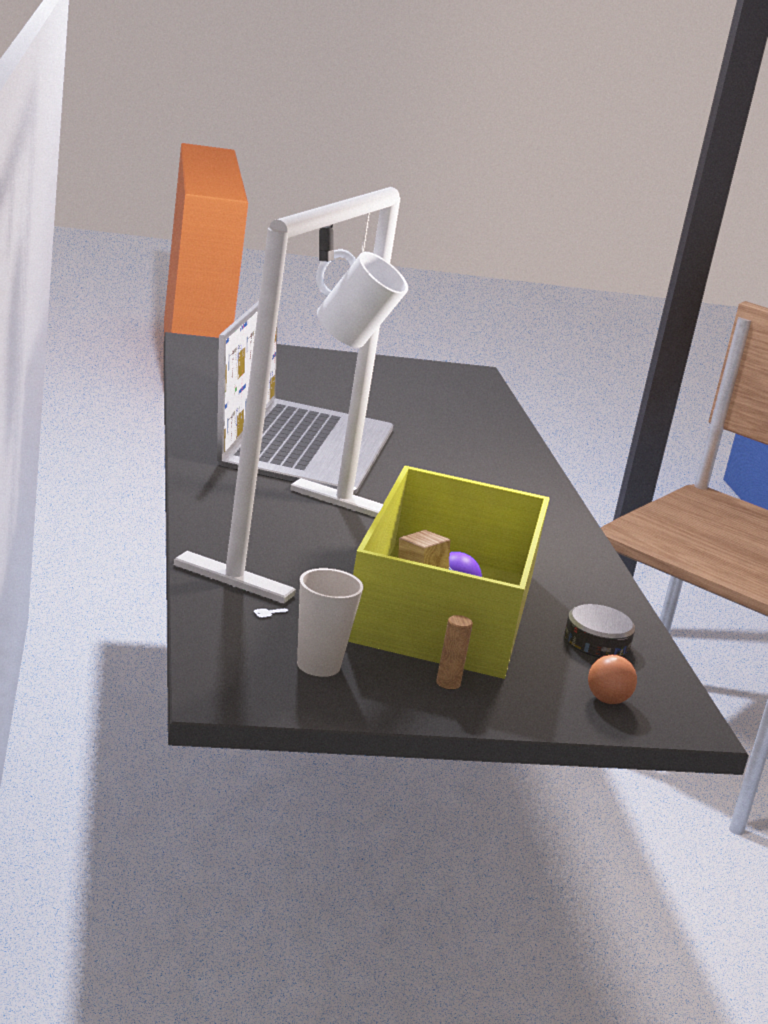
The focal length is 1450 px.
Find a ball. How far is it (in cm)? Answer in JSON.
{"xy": [612, 679], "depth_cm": 166.9}
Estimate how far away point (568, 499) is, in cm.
227.7
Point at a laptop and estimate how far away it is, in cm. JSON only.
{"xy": [287, 423], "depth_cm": 235.6}
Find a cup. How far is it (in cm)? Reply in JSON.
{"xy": [325, 619], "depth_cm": 161.7}
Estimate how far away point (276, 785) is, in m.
2.57
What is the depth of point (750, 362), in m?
2.85
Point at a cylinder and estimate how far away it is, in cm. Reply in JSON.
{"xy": [454, 652], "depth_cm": 165.3}
